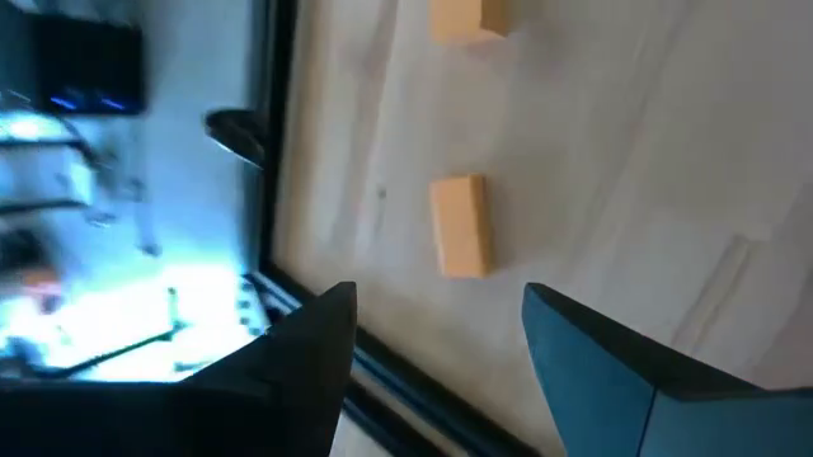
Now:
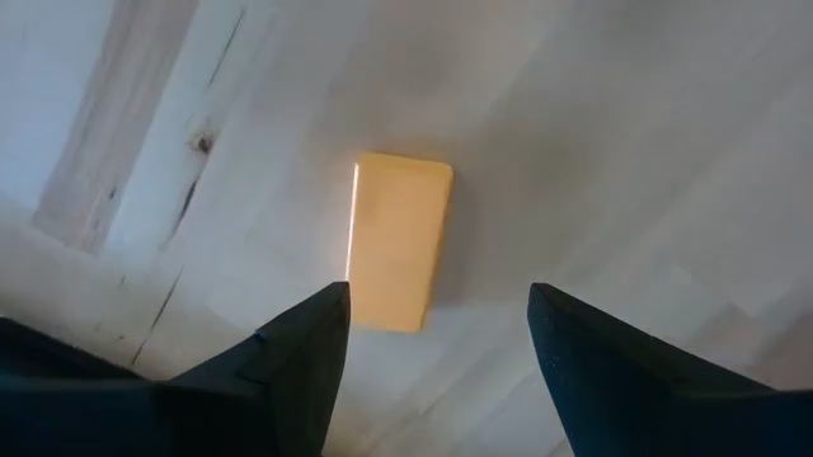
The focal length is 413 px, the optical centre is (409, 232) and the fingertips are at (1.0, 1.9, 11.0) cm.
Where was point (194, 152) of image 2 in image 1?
[379, 199]
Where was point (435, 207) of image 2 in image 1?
[467, 199]
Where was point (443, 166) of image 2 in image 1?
[467, 179]
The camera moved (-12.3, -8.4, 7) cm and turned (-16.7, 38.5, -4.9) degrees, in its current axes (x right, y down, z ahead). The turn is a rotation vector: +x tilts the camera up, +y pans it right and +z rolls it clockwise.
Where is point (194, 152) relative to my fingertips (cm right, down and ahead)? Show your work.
Match in image 1: (379, 199)
Lens distortion: small
Corrected for the turn = (379, 199) rotated by (16.7, -38.5, 4.9) degrees = (18, 8)
Disparity in x = 18 - 194 = -176 px
Pixels from centre = 18 - 409 = -391 px
Depth = (focal length * move right - pixels from centre * move ahead) / disparity = (413 * (-12.3) - (-391) * 7) / (-176) = (-5079.9 - (-2737)) / (-176) = -2342.9 / (-176) = 13.3 cm
Right of the camera = (x - centre x) * depth / focal length = (194 - 409) * 13.3 / 413 = -6.9 cm
Down from the camera = (y - centre y) * depth / focal length = (152 - 232) * 13.3 / 413 = -2.6 cm
From the fingertips = (right, down, depth) - fingertips = (-6.9, -2.6, 13.3) - (1.0, 1.9, 11.0) = (-7.9, -4.5, 2.3) cm
Between the fingers? no
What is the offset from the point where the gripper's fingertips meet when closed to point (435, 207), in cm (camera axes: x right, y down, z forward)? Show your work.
Match in image 1: (467, 199)
Lens distortion: small
Corrected for the turn = (467, 199) rotated by (16.7, -38.5, 4.9) degrees = (166, 43)
Disparity in x = 166 - 435 = -269 px
Pixels from centre = 166 - 409 = -243 px
Depth = (focal length * move right - pixels from centre * move ahead) / disparity = (413 * (-12.3) - (-243) * 7) / (-269) = (-5079.9 - (-1701)) / (-269) = -3378.9 / (-269) = 12.6 cm
Right of the camera = (x - centre x) * depth / focal length = (435 - 409) * 12.6 / 413 = 0.8 cm
Down from the camera = (y - centre y) * depth / focal length = (207 - 232) * 12.6 / 413 = -0.8 cm
From the fingertips = (right, down, depth) - fingertips = (0.8, -0.8, 12.6) - (1.0, 1.9, 11.0) = (-0.2, -2.7, 1.6) cm
Between the fingers? no
